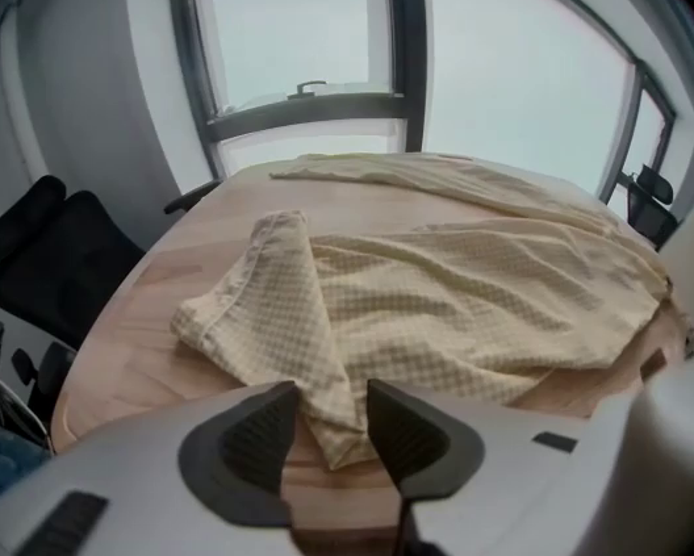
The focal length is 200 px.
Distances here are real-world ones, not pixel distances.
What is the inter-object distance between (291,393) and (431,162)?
596mm

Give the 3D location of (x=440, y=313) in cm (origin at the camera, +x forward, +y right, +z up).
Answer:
(14.4, 7.2, -2.7)

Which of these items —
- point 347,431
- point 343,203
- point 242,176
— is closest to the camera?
point 347,431

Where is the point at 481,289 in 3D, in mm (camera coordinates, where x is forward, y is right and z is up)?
(152, 114, -9)

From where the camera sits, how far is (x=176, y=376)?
4.37 inches

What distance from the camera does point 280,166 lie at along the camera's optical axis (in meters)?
0.510

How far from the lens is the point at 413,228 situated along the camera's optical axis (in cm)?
23.0

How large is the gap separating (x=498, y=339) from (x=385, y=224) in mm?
172

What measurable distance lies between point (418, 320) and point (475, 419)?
84 millimetres

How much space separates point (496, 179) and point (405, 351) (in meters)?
0.521

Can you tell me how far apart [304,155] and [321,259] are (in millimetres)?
527

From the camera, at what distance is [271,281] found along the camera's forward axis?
0.144m

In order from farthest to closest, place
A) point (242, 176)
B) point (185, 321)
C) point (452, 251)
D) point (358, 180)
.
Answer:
point (242, 176) → point (358, 180) → point (452, 251) → point (185, 321)

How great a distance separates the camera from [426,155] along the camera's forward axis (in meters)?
0.537

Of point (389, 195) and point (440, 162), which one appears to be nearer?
point (389, 195)

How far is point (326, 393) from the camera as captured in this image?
10.8 centimetres

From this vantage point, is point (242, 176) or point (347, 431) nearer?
point (347, 431)

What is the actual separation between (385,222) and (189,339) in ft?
0.778

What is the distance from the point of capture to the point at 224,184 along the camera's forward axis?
44.5 cm

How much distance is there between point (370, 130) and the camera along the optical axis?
76.7 cm

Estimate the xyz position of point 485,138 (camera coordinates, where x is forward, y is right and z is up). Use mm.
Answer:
(778, 706, 700)

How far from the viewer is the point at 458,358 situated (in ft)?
0.395
